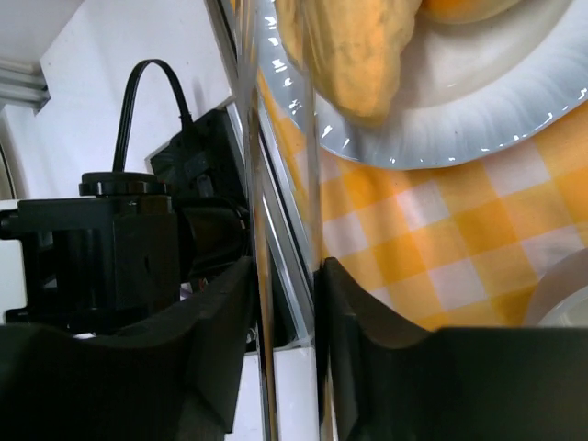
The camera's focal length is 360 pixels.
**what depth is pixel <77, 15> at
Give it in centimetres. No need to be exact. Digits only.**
40

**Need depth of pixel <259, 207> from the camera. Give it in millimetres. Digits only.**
274

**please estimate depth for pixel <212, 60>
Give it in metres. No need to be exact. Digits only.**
0.30

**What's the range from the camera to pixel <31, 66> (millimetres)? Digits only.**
447

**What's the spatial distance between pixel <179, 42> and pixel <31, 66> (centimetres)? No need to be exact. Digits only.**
27

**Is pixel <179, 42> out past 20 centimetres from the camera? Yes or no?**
yes

